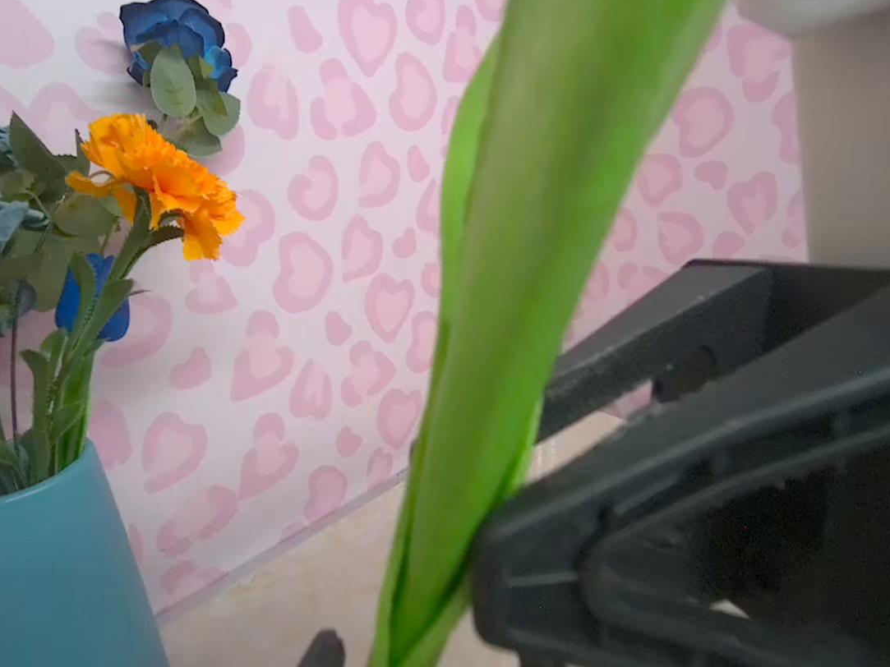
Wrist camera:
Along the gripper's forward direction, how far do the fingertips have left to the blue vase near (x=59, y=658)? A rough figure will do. Around 12 centimeters forward.
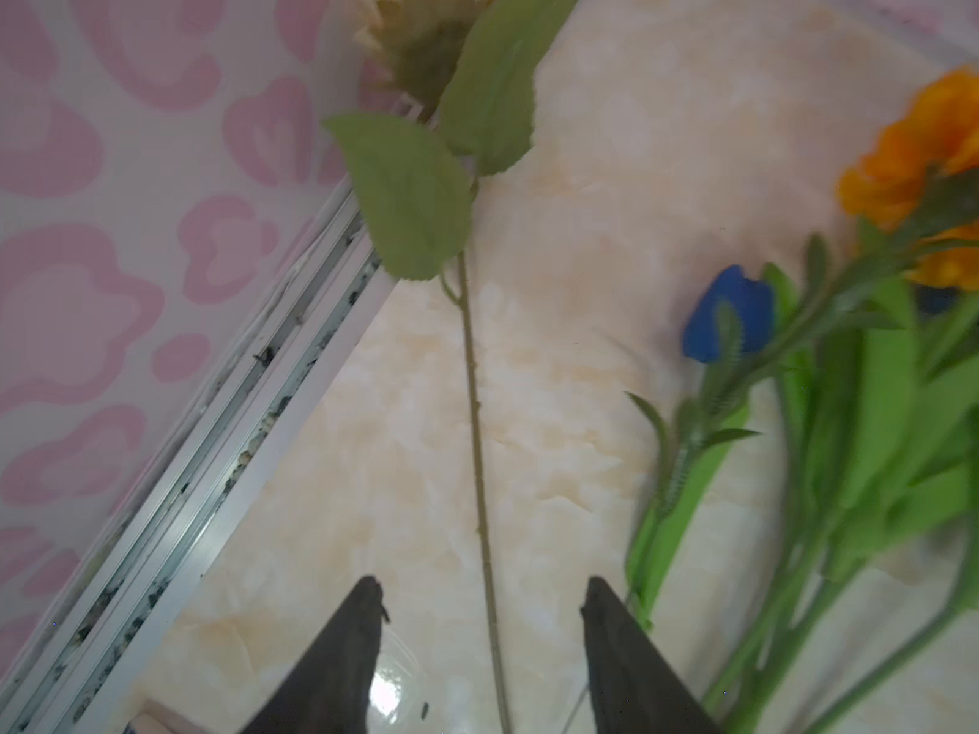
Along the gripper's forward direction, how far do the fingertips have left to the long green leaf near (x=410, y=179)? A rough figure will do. Around 15 centimeters forward.
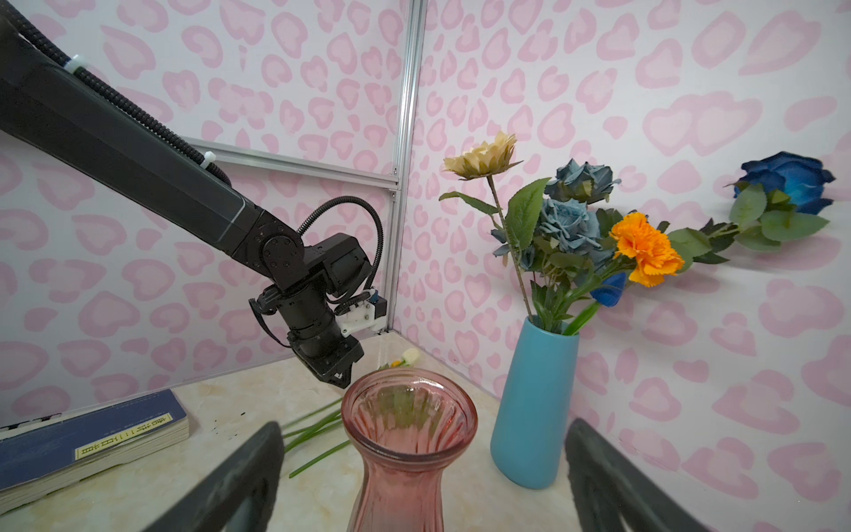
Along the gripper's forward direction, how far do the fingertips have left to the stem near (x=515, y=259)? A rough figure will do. Around 30 centimeters forward.
